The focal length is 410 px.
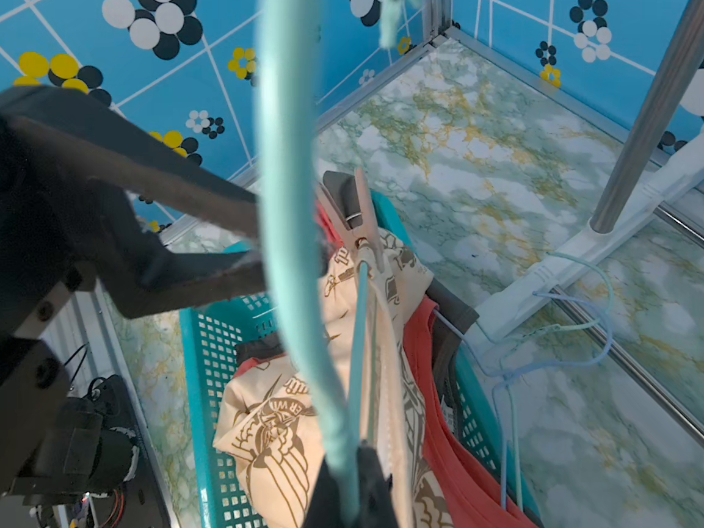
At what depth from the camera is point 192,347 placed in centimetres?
42.8

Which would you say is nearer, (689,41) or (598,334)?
(689,41)

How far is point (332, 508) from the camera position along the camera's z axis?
0.250 ft

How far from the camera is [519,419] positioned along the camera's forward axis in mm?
446

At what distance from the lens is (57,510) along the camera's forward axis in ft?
1.556

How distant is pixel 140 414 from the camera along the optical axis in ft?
1.698

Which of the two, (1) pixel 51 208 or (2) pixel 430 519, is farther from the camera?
(2) pixel 430 519

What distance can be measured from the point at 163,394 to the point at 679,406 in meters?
0.564

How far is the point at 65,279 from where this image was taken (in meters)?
0.117

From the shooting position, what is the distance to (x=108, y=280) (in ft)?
0.411

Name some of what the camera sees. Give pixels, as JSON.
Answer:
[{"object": "beige clothespin", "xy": [364, 204]}]

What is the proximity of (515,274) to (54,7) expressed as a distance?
60.8cm

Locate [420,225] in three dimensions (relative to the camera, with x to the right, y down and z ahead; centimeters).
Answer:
(9.4, -5.1, 56.3)

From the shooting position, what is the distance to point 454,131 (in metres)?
0.620

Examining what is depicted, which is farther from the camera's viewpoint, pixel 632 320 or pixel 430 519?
pixel 632 320

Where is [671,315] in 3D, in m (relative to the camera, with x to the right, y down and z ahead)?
(0.344, 0.051, 0.465)

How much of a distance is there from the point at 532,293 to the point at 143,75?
1.828ft

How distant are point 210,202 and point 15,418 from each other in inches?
2.65
